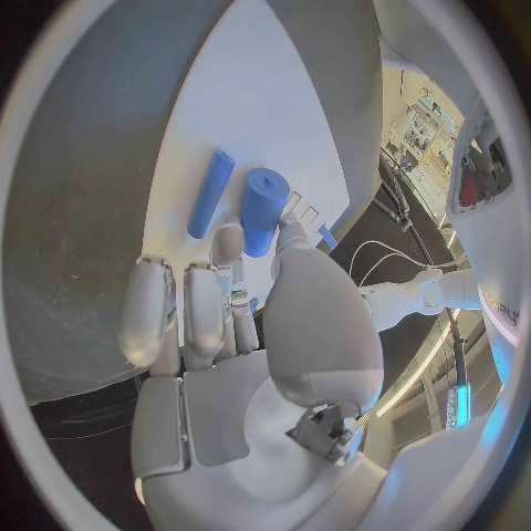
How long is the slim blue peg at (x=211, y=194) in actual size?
It measures roughly 4.9 cm.

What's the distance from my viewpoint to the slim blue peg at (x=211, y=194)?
It's roughly 8.3 cm from the lens.

